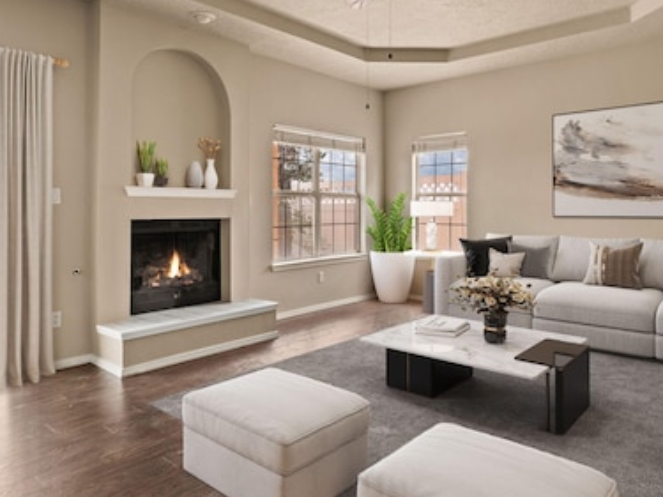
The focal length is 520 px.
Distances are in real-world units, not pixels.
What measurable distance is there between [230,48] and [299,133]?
4.57 feet

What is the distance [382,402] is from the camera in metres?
3.55

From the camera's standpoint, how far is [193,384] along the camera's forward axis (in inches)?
150

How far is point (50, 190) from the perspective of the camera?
3877 millimetres

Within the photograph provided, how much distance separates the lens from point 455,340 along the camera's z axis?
369cm

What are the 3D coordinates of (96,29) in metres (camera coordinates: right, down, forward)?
(-1.91, -1.78, 4.01)

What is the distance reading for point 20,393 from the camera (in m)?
3.62

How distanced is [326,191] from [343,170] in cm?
49

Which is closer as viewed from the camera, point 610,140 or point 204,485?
point 204,485

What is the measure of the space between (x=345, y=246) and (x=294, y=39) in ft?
9.57

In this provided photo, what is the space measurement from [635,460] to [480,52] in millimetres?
4358

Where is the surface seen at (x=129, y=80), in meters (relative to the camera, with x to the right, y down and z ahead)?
(-1.70, -1.42, 4.21)

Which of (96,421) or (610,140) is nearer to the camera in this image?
(96,421)

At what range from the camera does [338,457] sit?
243 centimetres

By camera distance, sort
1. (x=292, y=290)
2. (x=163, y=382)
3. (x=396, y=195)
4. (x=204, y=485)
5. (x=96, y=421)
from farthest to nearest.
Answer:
(x=396, y=195) → (x=292, y=290) → (x=163, y=382) → (x=96, y=421) → (x=204, y=485)

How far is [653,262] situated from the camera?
16.7 feet

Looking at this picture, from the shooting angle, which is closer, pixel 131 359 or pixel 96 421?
pixel 96 421

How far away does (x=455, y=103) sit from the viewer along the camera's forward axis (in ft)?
21.9

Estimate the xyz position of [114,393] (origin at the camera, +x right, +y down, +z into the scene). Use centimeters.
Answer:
(-151, 99, 365)

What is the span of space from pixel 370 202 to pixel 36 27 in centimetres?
448

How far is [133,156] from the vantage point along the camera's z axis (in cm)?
440

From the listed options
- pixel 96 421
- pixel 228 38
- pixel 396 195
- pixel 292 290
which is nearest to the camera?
pixel 96 421

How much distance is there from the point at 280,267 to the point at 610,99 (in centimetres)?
396
